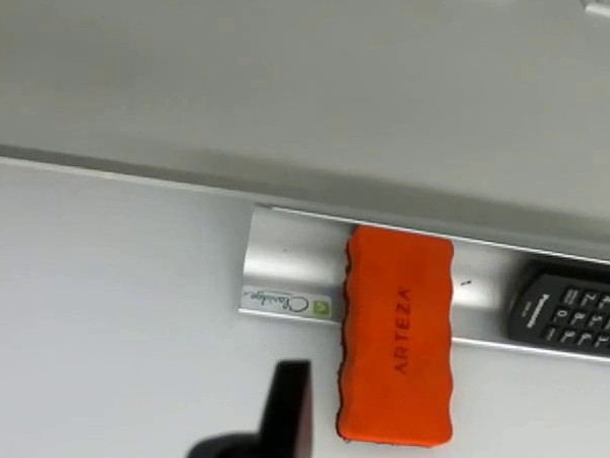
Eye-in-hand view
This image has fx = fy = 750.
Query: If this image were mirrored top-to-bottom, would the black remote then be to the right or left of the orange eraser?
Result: Right
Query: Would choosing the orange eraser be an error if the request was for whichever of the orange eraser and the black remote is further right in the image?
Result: Yes
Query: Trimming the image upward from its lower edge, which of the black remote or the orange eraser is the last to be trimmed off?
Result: The black remote
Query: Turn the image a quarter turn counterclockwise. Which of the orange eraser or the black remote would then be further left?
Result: The black remote
